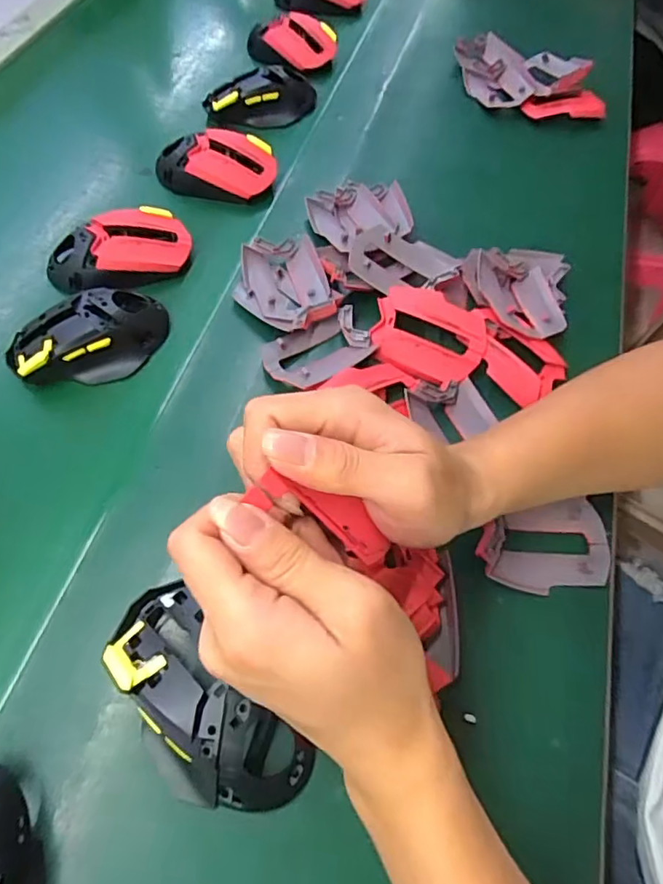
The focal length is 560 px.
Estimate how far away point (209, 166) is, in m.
0.501
